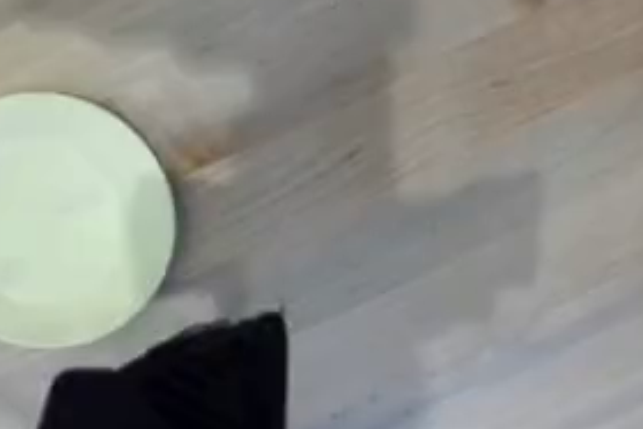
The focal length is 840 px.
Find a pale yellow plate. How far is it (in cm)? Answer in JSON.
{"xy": [44, 223], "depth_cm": 37.7}
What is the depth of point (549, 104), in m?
0.396
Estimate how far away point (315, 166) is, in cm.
39.0
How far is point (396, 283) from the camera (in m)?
0.406
